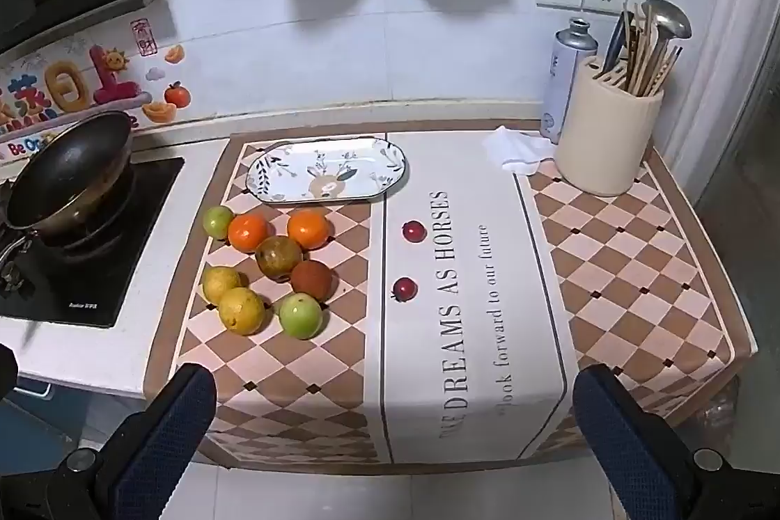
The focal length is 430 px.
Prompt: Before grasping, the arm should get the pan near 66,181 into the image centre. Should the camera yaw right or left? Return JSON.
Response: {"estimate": "left"}

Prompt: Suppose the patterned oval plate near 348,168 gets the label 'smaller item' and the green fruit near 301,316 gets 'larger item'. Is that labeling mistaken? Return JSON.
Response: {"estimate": "yes"}

